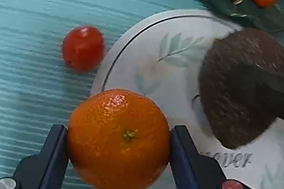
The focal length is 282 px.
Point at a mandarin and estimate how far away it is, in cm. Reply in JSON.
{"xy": [118, 141], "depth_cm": 10.4}
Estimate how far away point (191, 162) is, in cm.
9.1
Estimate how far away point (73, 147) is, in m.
0.108
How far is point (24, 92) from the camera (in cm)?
16.3
